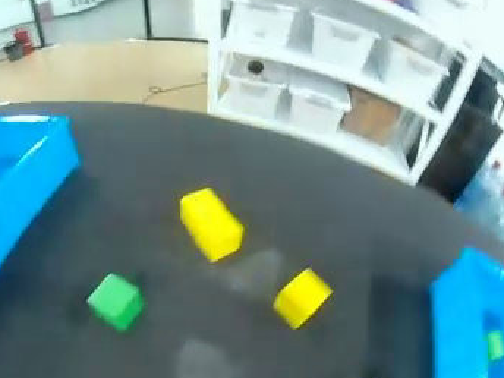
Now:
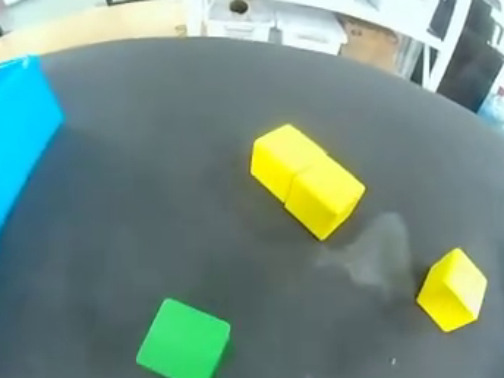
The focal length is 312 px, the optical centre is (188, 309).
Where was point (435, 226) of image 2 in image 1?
[308, 260]
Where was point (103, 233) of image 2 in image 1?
[88, 242]
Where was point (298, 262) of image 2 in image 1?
[194, 272]
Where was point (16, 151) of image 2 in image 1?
[45, 180]
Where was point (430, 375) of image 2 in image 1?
[275, 352]
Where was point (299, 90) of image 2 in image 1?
[238, 162]
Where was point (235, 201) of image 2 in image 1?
[167, 234]
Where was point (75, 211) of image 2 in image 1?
[74, 226]
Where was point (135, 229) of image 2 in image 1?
[106, 242]
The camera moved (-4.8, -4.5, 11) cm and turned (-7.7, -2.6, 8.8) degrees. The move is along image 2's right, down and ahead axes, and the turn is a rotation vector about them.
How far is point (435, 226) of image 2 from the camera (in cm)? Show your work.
Same point in image 1: (308, 260)
Lens distortion: too large to triangulate
Depth ≈ 14.9 cm
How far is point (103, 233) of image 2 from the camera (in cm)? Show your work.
Same point in image 1: (88, 242)
Lens distortion: too large to triangulate
Depth ≈ 17.1 cm
